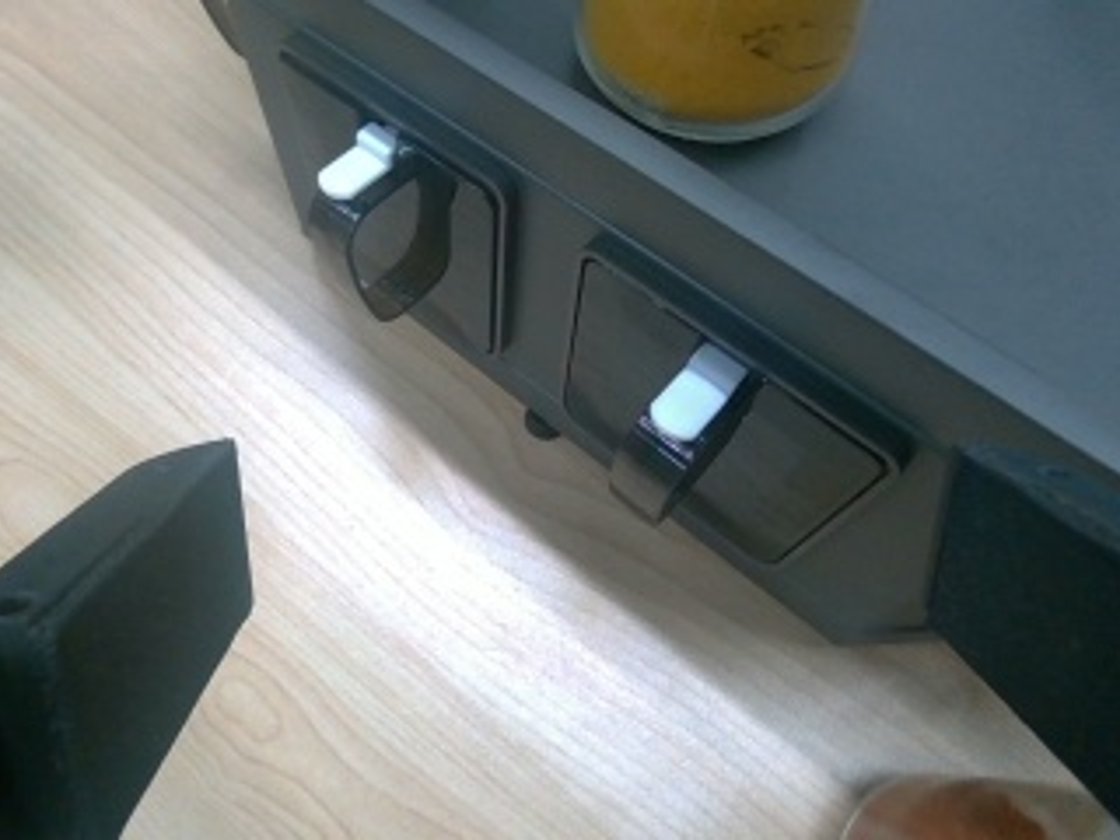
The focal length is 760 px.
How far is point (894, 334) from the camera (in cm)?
13.3
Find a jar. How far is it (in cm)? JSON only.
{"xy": [715, 68], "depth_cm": 15.3}
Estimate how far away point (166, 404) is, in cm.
27.3
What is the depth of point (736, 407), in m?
0.164
